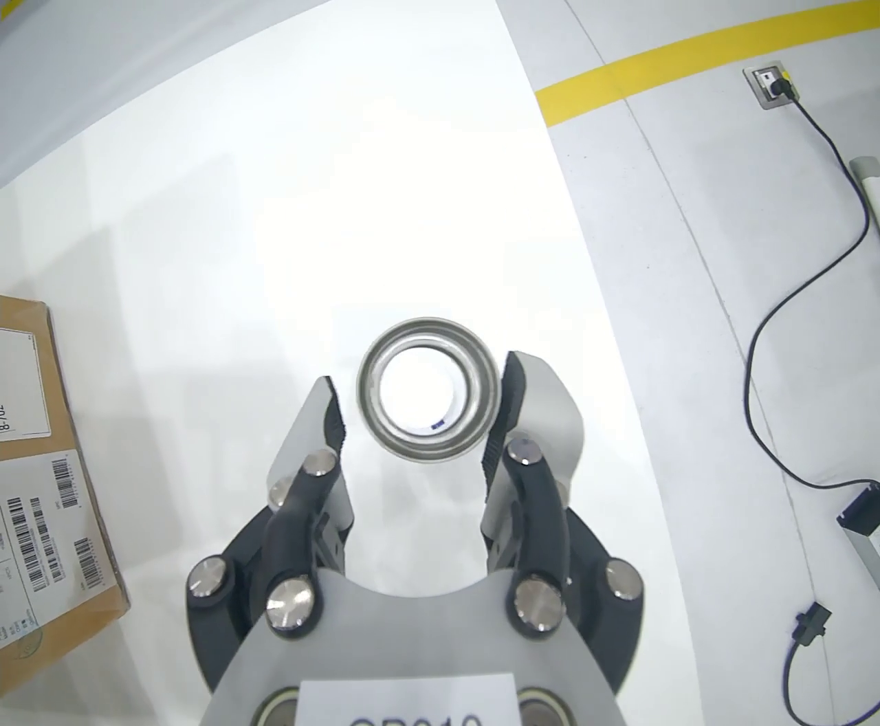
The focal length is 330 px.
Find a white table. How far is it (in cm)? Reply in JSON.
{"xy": [274, 207], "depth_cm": 20.7}
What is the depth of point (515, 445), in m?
0.08
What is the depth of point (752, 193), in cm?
68.0
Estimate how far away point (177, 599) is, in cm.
21.4
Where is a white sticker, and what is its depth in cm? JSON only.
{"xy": [408, 698], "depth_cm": 4.7}
